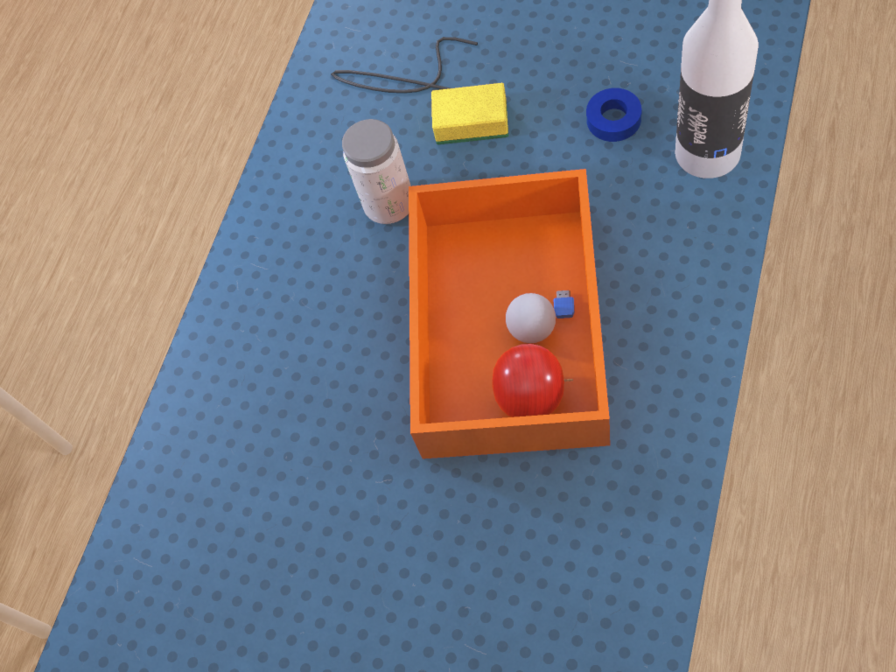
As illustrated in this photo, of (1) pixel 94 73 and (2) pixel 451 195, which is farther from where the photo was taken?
(1) pixel 94 73

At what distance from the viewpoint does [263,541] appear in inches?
45.93

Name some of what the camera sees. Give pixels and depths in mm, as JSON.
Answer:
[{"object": "ball", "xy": [530, 318], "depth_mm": 1178}]

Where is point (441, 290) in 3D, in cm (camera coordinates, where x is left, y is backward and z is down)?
(0.8, -126.8, -5.3)

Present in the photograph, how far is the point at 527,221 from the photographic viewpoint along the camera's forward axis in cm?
129.3

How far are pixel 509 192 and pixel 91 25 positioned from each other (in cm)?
199.8

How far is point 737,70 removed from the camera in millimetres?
1121

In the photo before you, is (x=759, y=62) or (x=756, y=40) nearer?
(x=756, y=40)

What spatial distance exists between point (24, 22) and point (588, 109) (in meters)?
2.100

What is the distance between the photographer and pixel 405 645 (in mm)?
1097

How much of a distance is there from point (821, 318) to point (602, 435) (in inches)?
48.72

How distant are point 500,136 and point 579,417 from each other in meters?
0.418

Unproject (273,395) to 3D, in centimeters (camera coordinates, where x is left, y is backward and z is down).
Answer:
(19.6, -124.2, 6.6)

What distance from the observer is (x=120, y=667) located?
1128mm

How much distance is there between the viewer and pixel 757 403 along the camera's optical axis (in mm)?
2151

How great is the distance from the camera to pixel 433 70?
1.417 metres

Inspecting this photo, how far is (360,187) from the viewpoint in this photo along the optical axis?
125.9 cm

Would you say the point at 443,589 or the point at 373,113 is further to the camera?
the point at 373,113
